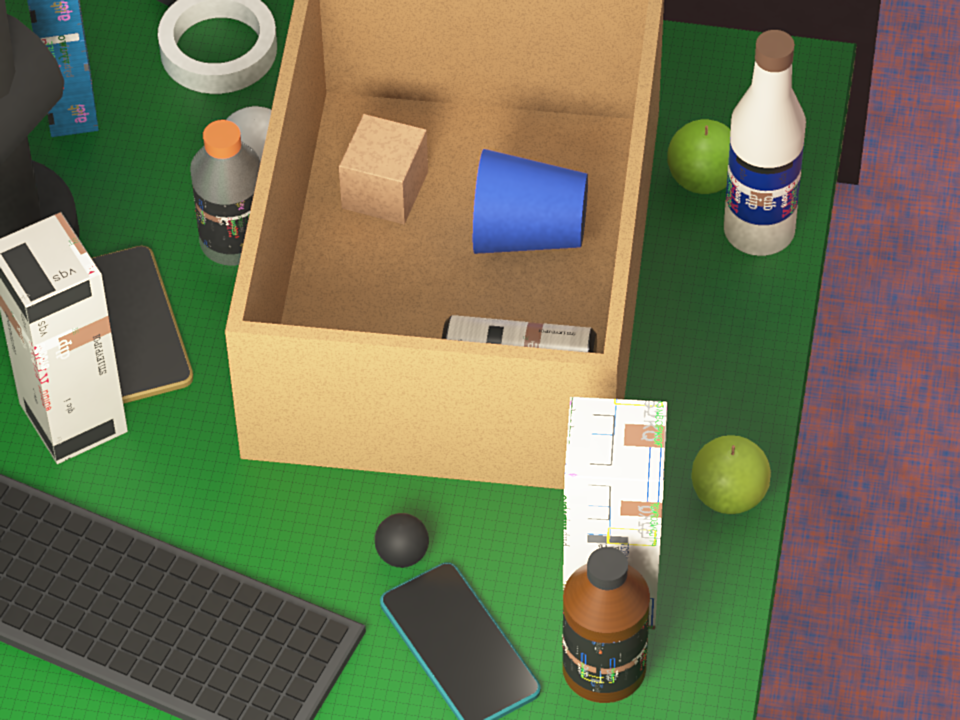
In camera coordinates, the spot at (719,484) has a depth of nine feet.
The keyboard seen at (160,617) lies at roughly nine feet from the camera.
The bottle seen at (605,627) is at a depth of eight feet.
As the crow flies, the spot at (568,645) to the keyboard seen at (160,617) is one foot.
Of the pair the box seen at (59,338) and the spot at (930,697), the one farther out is the spot at (930,697).
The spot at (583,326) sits nine feet from the camera.
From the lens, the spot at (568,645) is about eight feet away.
